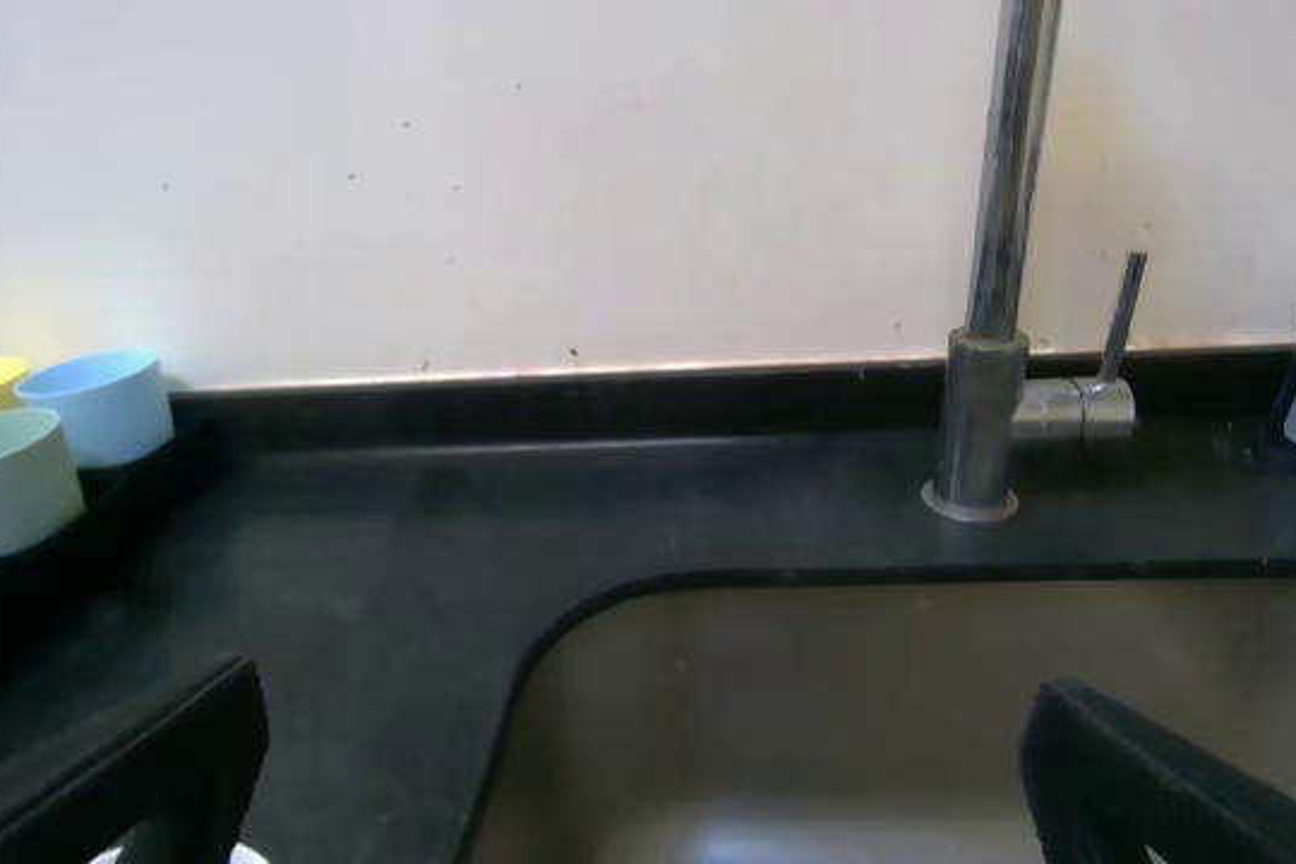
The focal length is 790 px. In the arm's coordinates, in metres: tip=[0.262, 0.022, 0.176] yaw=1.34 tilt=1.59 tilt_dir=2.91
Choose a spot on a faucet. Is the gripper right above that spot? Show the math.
Faucet: pixel (1004, 409)
Where the gripper would land: below the picture
Offset right in the picture ≈ 0.149 m
Offset up in the picture ≈ 0.259 m
Picture right, in the arm's axes = (cos(yaw), sin(yaw)) = (cos(1.34), sin(1.34)) = (0.229, 0.973)
Picture up, in the arm's axes = (-sin(yaw), cos(yaw)) = (-0.973, 0.229)
Move = offset right · picture right + offset up · picture up = 0.149 · (0.229, 0.973) + 0.259 · (-0.973, 0.229) = (-0.218, 0.204) m
Goal = tip + move = (0.262, 0.022) + (-0.218, 0.204) = (0.044, 0.226) m
Distance to move = √((-0.218)² + 0.204²) = 0.299 m
Lined up (within 0.02 m)? 0.299 ≥ 0.02, so no
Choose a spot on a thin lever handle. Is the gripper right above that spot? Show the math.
Thin lever handle: pixel (1138, 255)
Where the gripper would land: below the picture
Offset right in the picture ≈ 0.207 m
Offset up in the picture ≈ 0.274 m
Picture right, in the arm's axes = (cos(yaw), sin(yaw)) = (cos(1.34), sin(1.34)) = (0.229, 0.973)
Picture up, in the arm's axes = (-sin(yaw), cos(yaw)) = (-0.973, 0.229)
Move = offset right · picture right + offset up · picture up = 0.207 · (0.229, 0.973) + 0.274 · (-0.973, 0.229) = (-0.219, 0.264) m
Goal = tip + move = (0.262, 0.022) + (-0.219, 0.264) = (0.043, 0.286) m
Distance to move = √((-0.219)² + 0.264²) = 0.343 m
Lined up (within 0.02 m)? 0.343 ≥ 0.02, so no
